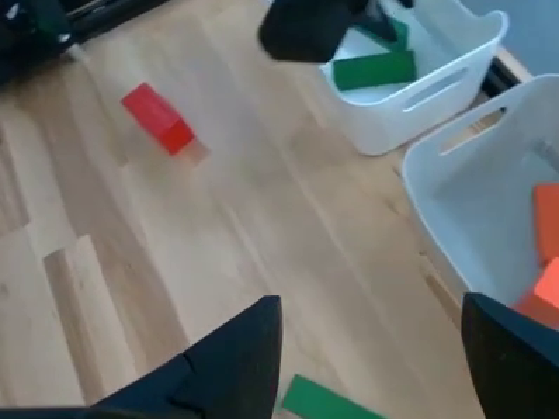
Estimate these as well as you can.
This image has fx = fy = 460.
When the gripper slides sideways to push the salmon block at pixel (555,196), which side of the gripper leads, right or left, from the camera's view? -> right
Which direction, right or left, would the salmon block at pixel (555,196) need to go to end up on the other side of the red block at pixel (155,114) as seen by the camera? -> left
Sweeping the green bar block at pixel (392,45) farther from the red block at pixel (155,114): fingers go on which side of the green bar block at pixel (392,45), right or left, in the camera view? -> left
